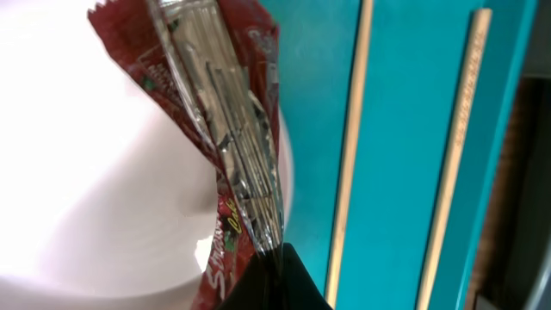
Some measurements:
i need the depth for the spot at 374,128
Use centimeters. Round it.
It's about 16 centimeters away.
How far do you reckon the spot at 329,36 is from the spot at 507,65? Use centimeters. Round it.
Approximately 10 centimeters.
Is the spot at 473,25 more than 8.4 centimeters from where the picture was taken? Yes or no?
Yes
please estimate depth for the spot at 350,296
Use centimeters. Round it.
It's roughly 19 centimeters from the lens.
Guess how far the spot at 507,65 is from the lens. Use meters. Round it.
Roughly 0.15 meters from the viewpoint.
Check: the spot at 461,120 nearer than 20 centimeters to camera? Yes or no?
Yes
